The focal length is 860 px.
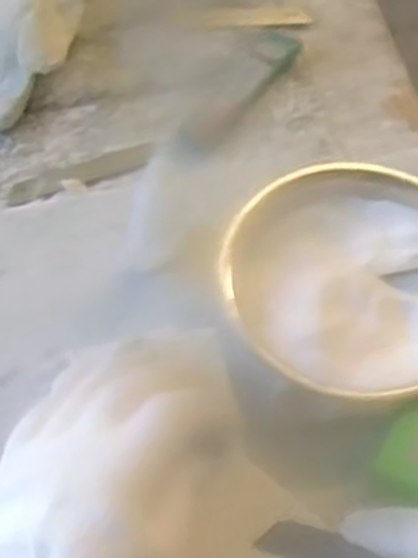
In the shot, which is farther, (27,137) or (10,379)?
(27,137)

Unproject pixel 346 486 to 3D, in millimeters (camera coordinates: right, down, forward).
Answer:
(70, 106, 430)

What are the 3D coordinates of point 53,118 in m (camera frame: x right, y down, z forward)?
(-0.105, -0.106, 0.596)

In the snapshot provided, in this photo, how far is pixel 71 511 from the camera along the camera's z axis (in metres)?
0.329

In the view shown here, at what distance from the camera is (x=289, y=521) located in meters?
0.365

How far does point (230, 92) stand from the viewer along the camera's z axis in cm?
60.3

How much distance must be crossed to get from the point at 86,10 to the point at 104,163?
0.461ft

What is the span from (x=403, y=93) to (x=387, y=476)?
295 mm

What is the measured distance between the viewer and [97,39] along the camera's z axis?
635 mm

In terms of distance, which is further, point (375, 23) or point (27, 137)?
point (375, 23)

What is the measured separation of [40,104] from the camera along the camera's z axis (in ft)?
1.962

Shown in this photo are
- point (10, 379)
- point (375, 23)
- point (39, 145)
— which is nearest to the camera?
point (10, 379)

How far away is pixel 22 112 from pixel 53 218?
0.088m

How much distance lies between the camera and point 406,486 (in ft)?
1.385

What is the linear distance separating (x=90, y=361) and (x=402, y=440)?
0.163m

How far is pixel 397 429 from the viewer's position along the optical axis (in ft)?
1.420

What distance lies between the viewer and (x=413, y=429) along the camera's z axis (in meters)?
0.431

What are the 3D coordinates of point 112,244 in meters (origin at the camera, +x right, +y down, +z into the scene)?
(-0.060, -0.021, 0.538)

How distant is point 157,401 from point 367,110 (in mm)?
325

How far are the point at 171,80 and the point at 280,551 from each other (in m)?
0.368

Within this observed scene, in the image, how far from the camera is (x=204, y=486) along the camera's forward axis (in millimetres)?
373

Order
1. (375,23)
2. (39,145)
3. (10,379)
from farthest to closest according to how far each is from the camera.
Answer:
(375,23)
(39,145)
(10,379)
